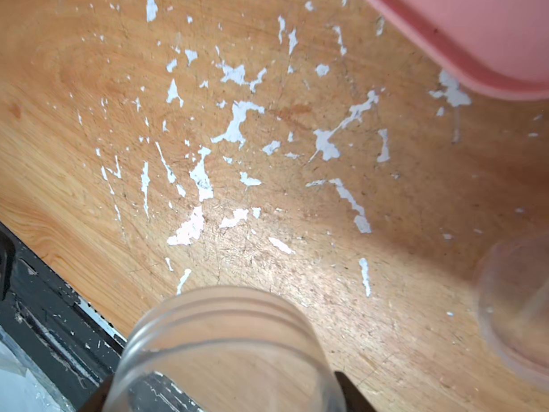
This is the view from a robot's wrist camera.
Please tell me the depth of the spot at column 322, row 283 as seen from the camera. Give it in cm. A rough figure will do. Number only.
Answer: 17
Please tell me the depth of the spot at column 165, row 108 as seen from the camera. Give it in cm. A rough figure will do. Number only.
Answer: 19
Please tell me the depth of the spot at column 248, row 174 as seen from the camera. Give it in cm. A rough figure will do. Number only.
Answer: 18
